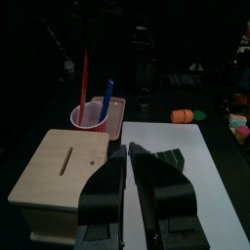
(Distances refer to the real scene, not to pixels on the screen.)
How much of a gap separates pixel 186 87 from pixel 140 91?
0.915ft

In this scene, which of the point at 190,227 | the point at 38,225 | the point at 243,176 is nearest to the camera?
the point at 190,227

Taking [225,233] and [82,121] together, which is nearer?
[225,233]

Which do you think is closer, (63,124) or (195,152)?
(195,152)

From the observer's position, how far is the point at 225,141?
532mm

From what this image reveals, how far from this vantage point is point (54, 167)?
0.980 ft

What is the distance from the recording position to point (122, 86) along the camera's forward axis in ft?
2.802

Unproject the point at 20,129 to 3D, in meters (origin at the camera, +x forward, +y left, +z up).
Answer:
(0.577, 0.410, -0.010)

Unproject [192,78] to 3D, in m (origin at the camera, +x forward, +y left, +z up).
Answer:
(0.912, -0.408, 0.215)

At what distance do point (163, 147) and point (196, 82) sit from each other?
0.520 metres

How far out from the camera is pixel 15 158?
1.627ft

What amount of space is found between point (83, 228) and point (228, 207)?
425 millimetres

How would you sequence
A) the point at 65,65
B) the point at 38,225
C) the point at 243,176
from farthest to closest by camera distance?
the point at 65,65, the point at 243,176, the point at 38,225

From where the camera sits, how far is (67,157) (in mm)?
320

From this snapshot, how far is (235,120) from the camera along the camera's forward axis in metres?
0.919

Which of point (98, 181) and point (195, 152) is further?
point (195, 152)

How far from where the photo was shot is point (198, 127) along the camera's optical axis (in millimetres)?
594

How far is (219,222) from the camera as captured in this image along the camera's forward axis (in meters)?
0.347

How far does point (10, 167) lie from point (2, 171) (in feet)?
0.066

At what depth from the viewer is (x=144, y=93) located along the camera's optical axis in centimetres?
75.6

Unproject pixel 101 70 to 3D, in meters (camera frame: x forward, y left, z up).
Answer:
(0.993, 0.163, 0.272)

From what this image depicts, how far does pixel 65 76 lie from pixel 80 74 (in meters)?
0.096

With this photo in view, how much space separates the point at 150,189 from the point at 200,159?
466 millimetres
